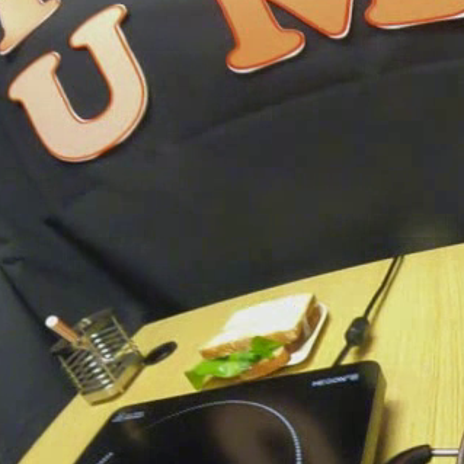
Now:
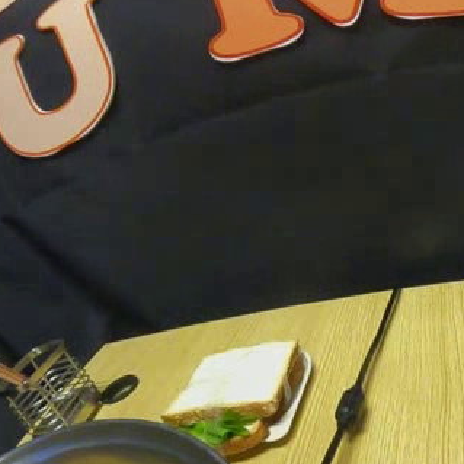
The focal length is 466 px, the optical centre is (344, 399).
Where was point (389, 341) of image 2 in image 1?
[392, 290]
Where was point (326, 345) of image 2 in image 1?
[339, 298]
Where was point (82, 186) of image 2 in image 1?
[118, 186]
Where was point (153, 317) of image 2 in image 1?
[186, 302]
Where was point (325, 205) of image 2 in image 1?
[334, 190]
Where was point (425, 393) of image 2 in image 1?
[421, 322]
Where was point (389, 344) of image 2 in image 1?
[392, 292]
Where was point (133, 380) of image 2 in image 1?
[172, 345]
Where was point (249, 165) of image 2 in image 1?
[267, 159]
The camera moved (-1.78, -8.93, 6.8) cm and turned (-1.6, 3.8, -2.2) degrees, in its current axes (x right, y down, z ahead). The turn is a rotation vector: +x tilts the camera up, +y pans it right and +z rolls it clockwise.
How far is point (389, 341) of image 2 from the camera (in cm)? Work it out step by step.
In image 1: (392, 290)
Lens distortion: too large to triangulate
Depth ≈ 45.4 cm
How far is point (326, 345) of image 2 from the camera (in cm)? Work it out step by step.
In image 1: (339, 298)
Lens distortion: too large to triangulate
Depth ≈ 47.9 cm
